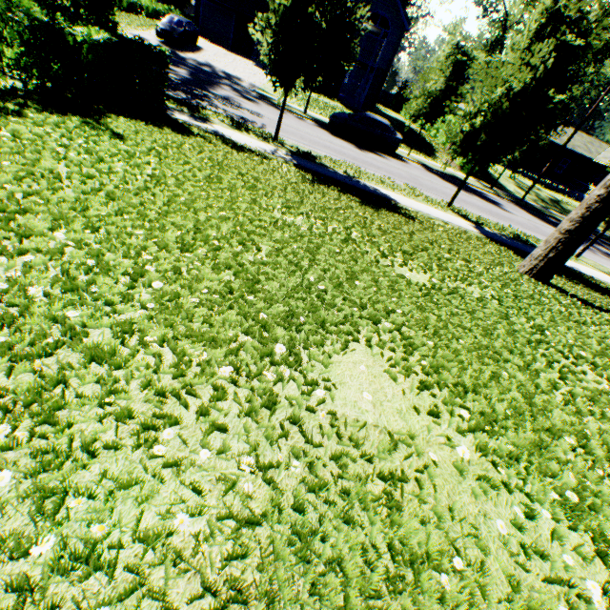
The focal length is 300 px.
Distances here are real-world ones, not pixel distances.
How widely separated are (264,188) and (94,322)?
5375 mm

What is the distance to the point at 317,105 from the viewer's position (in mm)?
25734

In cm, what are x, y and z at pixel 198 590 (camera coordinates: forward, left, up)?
(122, 42, -114)

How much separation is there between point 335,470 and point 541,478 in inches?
68.8

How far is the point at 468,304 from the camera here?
187 inches

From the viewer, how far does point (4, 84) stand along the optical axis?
21.7ft

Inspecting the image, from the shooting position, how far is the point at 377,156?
60.2ft

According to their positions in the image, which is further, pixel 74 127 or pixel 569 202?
pixel 569 202

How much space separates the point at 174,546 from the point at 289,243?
146 inches

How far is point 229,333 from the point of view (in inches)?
96.6

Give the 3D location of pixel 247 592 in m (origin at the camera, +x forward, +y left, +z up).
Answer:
(1.31, 0.25, -1.24)

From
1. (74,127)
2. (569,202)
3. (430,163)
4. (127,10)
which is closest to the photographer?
(74,127)

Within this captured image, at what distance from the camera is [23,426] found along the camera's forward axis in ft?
4.95

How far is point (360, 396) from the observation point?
8.05 ft

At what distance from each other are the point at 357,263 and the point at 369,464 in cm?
323

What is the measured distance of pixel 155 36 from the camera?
24.2m

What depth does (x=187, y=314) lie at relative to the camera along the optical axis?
2.52m

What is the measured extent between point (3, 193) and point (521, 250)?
14890 millimetres

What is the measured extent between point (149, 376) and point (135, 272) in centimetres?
119

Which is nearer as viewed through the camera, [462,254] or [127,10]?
[462,254]

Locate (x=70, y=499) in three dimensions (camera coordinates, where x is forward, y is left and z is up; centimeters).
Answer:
(136, 104, -87)

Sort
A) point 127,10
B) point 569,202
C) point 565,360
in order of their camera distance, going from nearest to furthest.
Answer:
point 565,360 < point 569,202 < point 127,10

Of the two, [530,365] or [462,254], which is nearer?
[530,365]
